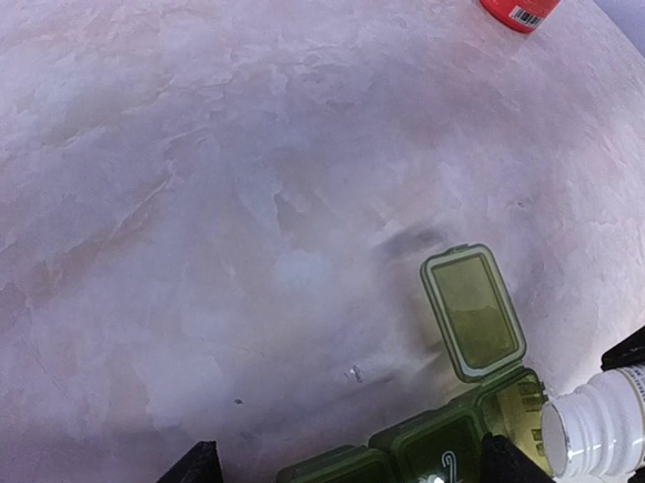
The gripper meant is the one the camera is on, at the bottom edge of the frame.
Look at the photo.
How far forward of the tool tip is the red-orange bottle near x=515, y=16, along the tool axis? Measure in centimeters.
Around 21.2 centimeters to go.

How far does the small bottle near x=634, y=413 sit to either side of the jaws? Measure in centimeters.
Something like 7.6 centimeters right.

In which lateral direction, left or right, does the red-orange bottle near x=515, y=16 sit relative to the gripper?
The red-orange bottle near x=515, y=16? right.

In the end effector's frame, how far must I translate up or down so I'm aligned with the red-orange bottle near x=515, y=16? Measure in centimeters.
You'd move 15.0 centimeters up.

